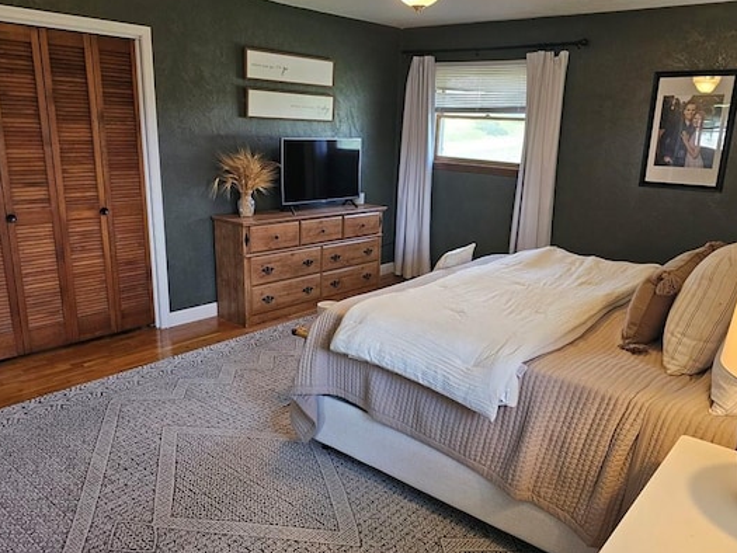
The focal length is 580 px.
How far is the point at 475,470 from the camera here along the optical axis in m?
2.10

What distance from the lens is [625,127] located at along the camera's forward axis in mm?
4396

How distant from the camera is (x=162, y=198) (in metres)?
4.16

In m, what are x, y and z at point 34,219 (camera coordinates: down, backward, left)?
(-0.34, -3.61, 2.02)

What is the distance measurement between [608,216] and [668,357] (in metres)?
2.85

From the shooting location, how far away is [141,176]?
4051 mm

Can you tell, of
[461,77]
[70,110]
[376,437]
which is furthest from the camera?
[461,77]

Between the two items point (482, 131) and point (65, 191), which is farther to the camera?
point (482, 131)

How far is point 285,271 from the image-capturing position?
455 centimetres

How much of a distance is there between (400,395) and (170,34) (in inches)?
121

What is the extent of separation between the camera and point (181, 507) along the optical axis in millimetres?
2331

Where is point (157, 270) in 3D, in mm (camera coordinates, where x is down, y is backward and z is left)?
(-44, -4246, 1509)

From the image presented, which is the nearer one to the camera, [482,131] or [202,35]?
[202,35]

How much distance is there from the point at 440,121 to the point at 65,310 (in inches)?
142

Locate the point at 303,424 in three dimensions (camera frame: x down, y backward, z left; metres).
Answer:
(0.69, -2.71, 0.30)

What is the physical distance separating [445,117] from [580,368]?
3.99 metres

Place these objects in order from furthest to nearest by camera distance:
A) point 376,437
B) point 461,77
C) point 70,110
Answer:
point 461,77
point 70,110
point 376,437

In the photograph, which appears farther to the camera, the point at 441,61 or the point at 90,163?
the point at 441,61

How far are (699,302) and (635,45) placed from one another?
120 inches

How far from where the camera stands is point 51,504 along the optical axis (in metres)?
2.33

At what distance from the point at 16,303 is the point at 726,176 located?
4743 millimetres

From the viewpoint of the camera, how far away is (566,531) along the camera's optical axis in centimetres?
192

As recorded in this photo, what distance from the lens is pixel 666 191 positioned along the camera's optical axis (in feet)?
14.0
